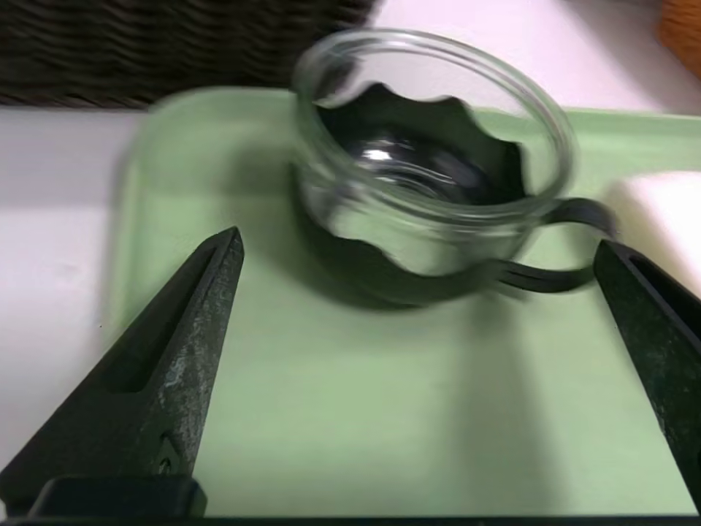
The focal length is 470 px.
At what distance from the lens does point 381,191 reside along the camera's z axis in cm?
10.0

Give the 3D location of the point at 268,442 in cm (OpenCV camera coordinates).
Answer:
(-1.8, 4.0, 10.7)

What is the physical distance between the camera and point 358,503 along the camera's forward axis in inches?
4.03

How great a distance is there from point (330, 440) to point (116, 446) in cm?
5.5

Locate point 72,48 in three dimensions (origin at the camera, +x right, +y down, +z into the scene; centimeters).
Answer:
(-8.7, -6.7, 15.2)

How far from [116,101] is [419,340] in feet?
0.429

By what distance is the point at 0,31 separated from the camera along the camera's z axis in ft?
0.473

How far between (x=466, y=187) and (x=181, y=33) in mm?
102

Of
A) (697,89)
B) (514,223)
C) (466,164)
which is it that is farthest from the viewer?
(697,89)

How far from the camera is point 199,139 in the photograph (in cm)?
15.5

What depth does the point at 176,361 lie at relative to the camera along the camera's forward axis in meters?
0.079

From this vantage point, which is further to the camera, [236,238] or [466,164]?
[466,164]

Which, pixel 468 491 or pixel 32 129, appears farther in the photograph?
pixel 32 129

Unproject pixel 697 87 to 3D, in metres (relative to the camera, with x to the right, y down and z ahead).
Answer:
(0.198, -0.100, 0.253)

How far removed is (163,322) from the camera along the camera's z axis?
87mm

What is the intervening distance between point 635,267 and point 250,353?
0.092 metres

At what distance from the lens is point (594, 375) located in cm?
13.1

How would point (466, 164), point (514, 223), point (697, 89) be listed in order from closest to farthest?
point (514, 223)
point (466, 164)
point (697, 89)

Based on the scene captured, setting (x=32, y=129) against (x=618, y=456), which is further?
(x=32, y=129)

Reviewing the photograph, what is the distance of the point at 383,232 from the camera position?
0.108 metres

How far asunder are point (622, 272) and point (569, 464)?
0.051 metres

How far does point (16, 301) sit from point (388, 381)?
0.307ft

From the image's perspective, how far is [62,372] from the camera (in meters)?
0.111
